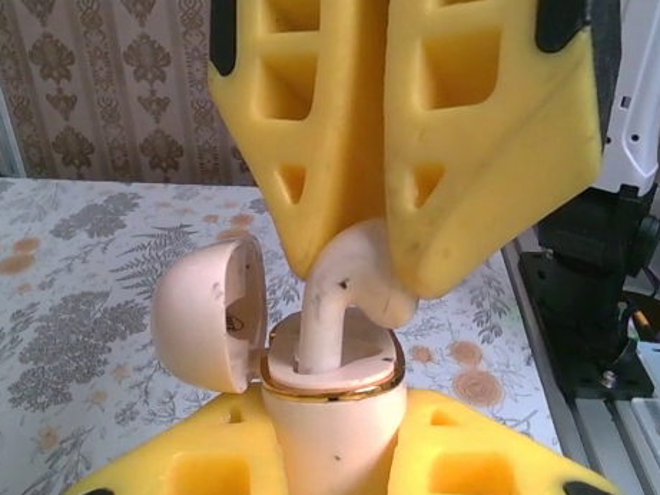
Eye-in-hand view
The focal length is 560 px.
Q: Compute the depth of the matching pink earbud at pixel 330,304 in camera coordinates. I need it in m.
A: 0.080 m
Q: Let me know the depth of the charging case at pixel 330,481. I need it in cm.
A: 7.6 cm
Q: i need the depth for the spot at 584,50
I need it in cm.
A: 6.3 cm
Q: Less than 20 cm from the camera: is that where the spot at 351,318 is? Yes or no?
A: yes
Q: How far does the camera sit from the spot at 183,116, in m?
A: 0.792 m
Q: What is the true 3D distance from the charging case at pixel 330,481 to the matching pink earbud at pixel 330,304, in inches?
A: 0.9 in
